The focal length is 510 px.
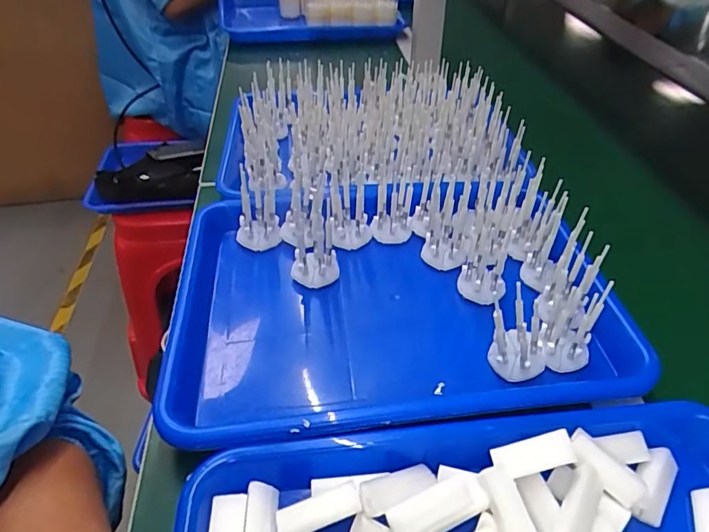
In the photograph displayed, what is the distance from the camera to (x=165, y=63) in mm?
1103

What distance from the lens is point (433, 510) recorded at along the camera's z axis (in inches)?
10.64

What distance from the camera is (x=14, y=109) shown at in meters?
1.361

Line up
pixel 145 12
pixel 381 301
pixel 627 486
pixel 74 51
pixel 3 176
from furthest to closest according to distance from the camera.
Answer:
pixel 3 176, pixel 74 51, pixel 145 12, pixel 381 301, pixel 627 486

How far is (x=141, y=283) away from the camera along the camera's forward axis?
1.051 metres

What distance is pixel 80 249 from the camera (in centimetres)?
156.9

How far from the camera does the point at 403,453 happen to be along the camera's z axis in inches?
12.07

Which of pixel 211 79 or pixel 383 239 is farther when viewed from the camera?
pixel 211 79

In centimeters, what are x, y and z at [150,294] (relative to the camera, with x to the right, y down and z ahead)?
(-40.5, 5.7, 105.8)

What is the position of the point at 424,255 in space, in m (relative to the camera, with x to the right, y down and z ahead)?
(0.063, -0.009, 0.452)

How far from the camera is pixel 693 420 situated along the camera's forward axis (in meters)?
0.313

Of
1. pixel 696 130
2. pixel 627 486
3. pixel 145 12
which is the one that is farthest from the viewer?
pixel 145 12

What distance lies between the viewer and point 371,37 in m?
0.890

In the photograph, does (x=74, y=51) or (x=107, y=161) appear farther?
(x=74, y=51)

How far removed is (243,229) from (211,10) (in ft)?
2.681

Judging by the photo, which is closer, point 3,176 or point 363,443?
point 363,443

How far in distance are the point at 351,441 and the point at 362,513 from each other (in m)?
0.041

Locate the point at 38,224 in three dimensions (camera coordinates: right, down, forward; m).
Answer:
(-0.923, -0.121, 1.573)

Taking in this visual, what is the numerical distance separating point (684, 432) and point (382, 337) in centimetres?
21.1

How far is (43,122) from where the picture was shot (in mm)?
1367

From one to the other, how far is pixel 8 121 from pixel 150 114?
0.440 m

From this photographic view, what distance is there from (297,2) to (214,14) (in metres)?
0.246
